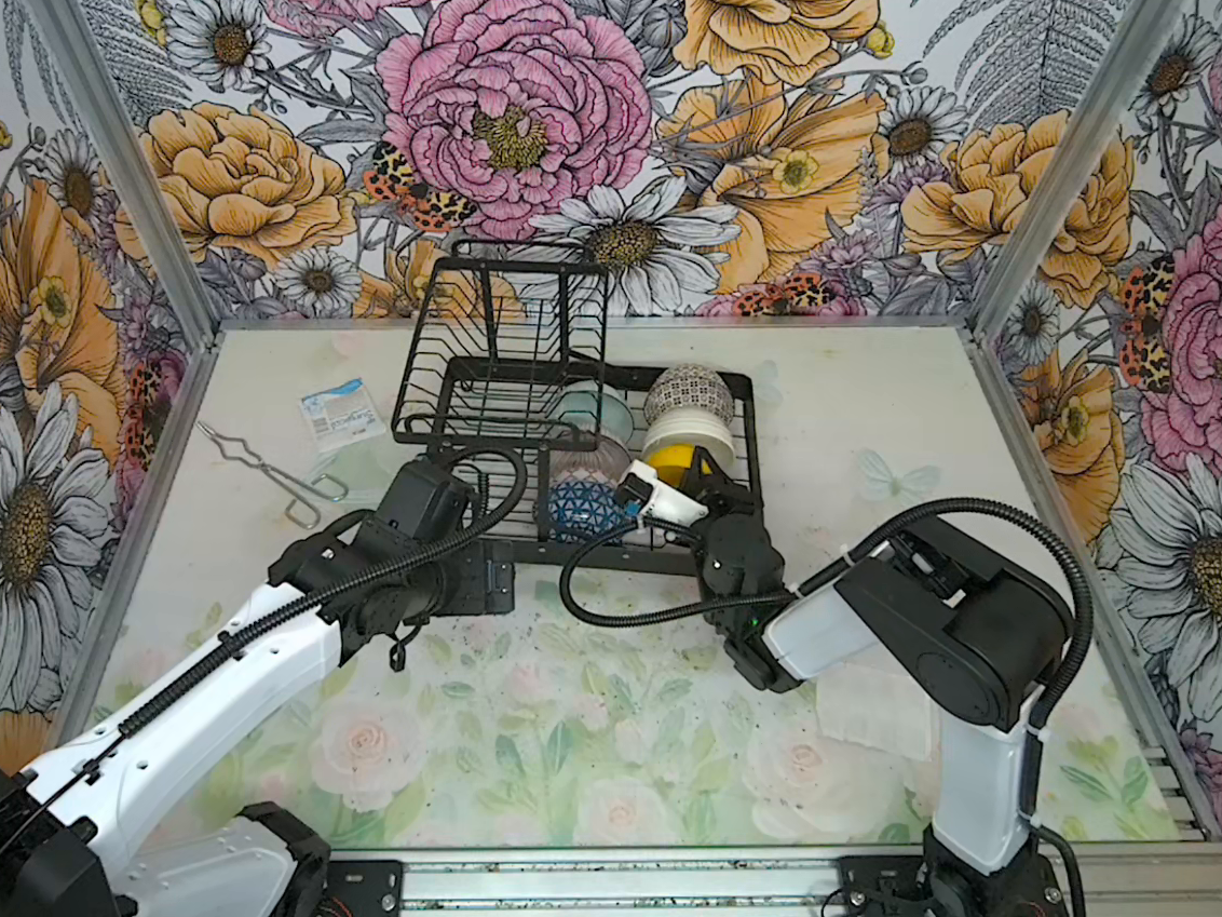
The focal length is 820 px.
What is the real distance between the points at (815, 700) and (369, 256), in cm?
82.5
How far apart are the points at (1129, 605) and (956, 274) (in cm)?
50.5
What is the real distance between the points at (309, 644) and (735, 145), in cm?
81.2
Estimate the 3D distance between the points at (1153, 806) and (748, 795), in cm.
39.9
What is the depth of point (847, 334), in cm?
125.3
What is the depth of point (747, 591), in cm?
74.7
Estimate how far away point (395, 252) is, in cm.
118.3
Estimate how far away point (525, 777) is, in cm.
83.1
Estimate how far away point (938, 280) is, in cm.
123.3
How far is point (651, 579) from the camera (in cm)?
96.6
